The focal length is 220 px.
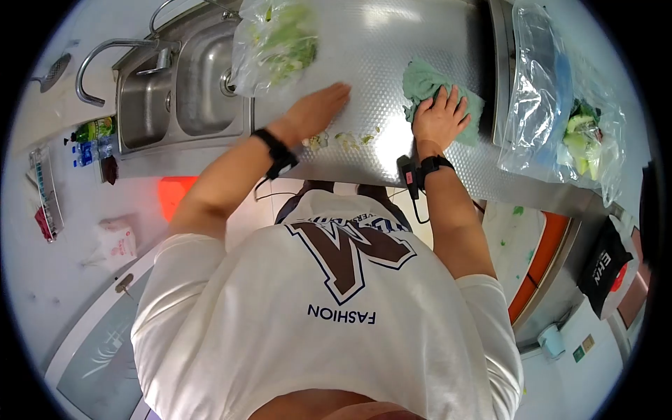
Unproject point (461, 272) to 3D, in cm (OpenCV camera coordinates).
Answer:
(16.2, 6.8, 22.3)

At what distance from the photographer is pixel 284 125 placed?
1.143 feet

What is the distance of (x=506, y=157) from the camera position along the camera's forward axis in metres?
0.313

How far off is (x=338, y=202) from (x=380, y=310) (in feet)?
0.938

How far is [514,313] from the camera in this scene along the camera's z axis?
2.080 feet

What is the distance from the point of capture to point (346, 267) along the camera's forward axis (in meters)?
0.217

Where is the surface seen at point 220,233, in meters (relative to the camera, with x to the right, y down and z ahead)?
(-0.167, 0.024, 0.297)

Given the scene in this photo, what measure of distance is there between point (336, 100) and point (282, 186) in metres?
0.973

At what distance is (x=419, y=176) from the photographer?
15.11 inches

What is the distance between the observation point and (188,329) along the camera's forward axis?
0.451 feet

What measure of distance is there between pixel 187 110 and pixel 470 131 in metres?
0.763

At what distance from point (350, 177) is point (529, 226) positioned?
30.81 inches

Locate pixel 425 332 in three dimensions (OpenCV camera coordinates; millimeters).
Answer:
(86, 103, 160)

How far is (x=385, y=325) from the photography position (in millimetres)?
174

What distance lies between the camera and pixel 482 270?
0.215 metres

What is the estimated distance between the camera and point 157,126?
2.182ft
